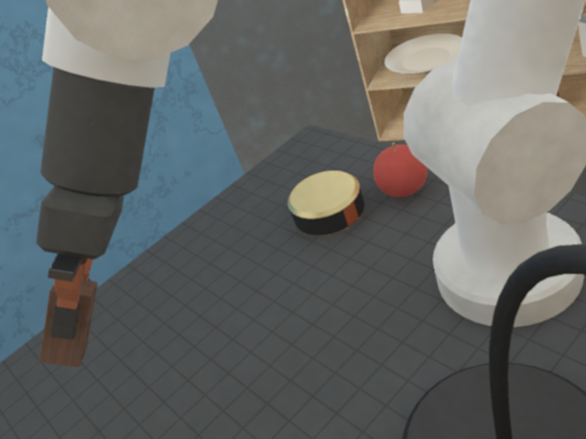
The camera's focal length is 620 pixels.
farther from camera: pixel x=453, y=306 or pixel x=195, y=278?
pixel x=195, y=278
How far away does the can seen at x=326, y=203 sit from the point where this was shot? Round it.
69 cm
Work out how far pixel x=178, y=158 is from the camera's viewpoint. Round it.
110 cm
Pixel x=320, y=176 or pixel x=470, y=163, which one's closer?
pixel x=470, y=163
how about pixel x=82, y=137, is it farther than 70 cm from the camera
(yes/no)
no
Quick one: depth of pixel x=550, y=80? Round it.
43 cm
